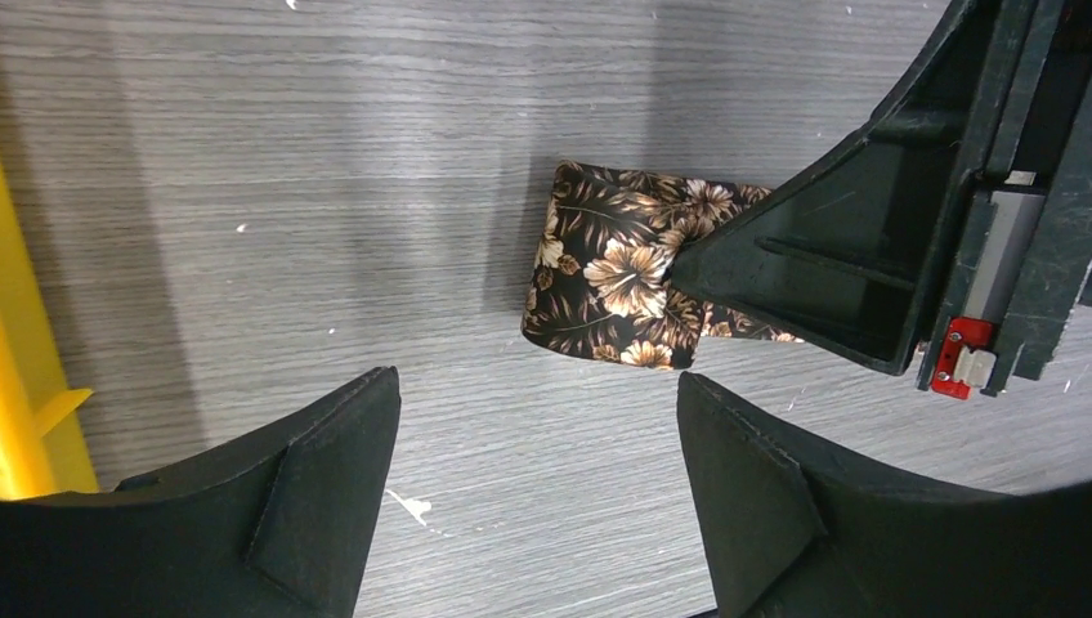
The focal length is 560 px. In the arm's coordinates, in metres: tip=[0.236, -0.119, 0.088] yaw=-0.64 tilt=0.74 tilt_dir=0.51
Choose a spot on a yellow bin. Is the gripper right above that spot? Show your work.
Yellow bin: at (43, 449)
Spot straight below the gripper: (474, 320)
Offset right in the picture ≈ -0.118 m
Offset up in the picture ≈ -0.011 m
Picture right, in the arm's axes = (cos(yaw), sin(yaw)) = (cos(-0.64), sin(-0.64)) = (0.802, -0.597)
Picture up, in the arm's axes = (-sin(yaw), cos(yaw)) = (0.597, 0.802)
Move = offset right × picture right + offset up × picture up = -0.118 × (0.802, -0.597) + (-0.011) × (0.597, 0.802) = (-0.101, 0.062) m
Target = tip + move = (0.236, -0.119) + (-0.101, 0.062) = (0.135, -0.057) m
Distance to move = √((-0.101)² + 0.062²) = 0.119 m
Lined up (within 0.02 m)? 0.119 ≥ 0.02, so no
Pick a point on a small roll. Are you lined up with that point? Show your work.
Small roll: at (608, 314)
Spot straight below the gripper: (474, 320)
Offset right in the picture ≈ 0.037 m
Offset up in the picture ≈ 0.009 m
Picture right, in the arm's axes = (cos(yaw), sin(yaw)) = (cos(-0.64), sin(-0.64)) = (0.802, -0.597)
Picture up, in the arm's axes = (-sin(yaw), cos(yaw)) = (0.597, 0.802)
Move = offset right × picture right + offset up × picture up = 0.037 × (0.802, -0.597) + 0.009 × (0.597, 0.802) = (0.035, -0.015) m
Target = tip + move = (0.236, -0.119) + (0.035, -0.015) = (0.271, -0.134) m
Distance to move = √(0.035² + (-0.015)²) = 0.038 m
Lined up (within 0.02 m)? 0.038 ≥ 0.02, so no
